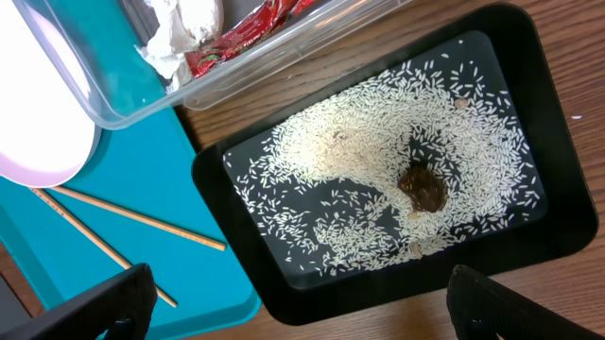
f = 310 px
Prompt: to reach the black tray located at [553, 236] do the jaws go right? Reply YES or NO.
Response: YES

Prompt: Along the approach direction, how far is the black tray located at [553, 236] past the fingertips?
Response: roughly 13.0 centimetres

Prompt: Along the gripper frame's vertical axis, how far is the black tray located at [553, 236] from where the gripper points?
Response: down by 8.1 centimetres

